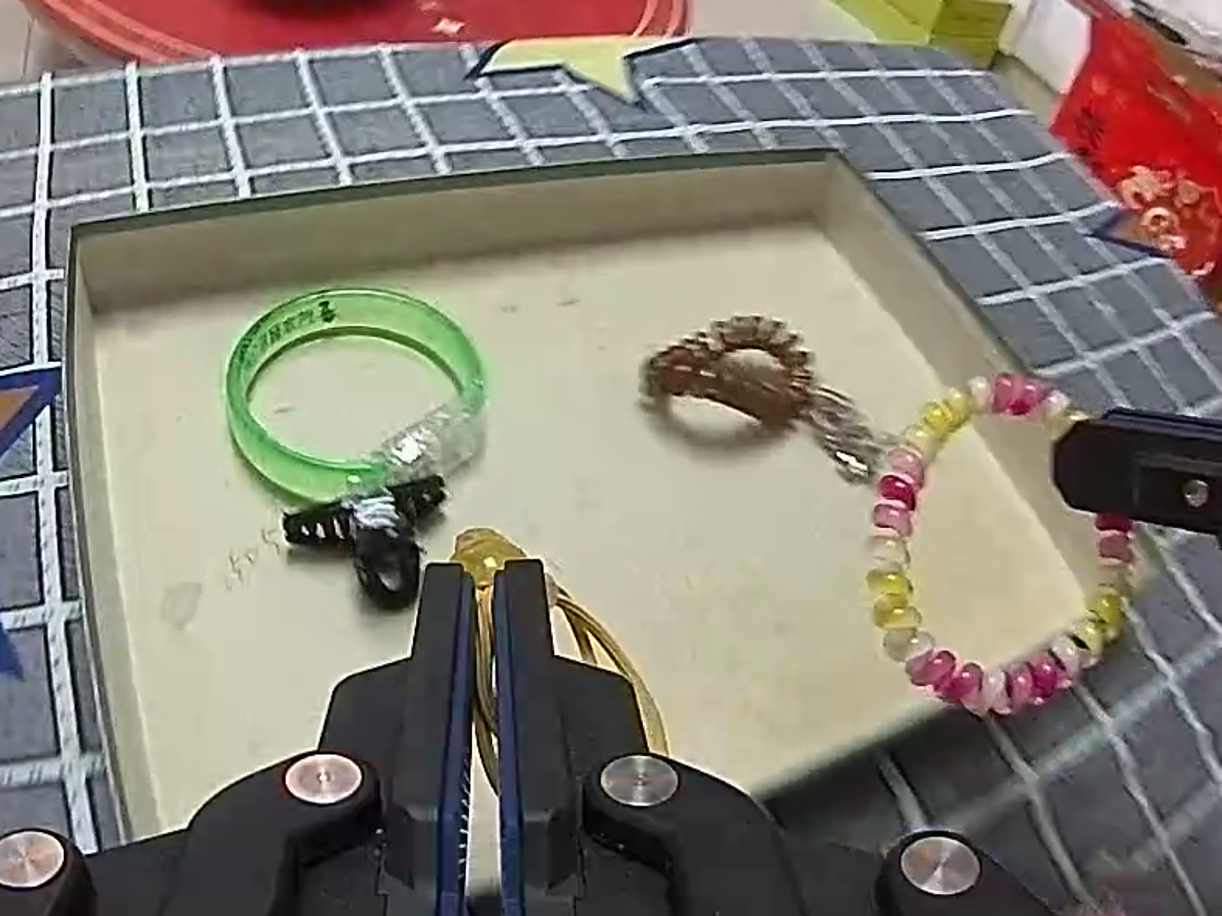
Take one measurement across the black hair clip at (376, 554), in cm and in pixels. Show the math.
Physical span: about 3.0 cm
Edges: (360, 495), (392, 609)
Apparent span = sqrt((392 - 360)^2 + (609 - 495)^2) = 118 px
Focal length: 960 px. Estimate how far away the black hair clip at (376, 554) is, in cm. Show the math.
Depth = focal length * physical span / apparent span = 960 * 3.0 / 118 = 24.4 cm
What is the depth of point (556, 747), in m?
0.084
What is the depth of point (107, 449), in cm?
26.1
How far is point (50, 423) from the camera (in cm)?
26.7
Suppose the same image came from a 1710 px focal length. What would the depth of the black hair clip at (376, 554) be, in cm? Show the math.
Depth = focal length * physical span / apparent span = 1710 * 3.0 / 118 = 43.5 cm
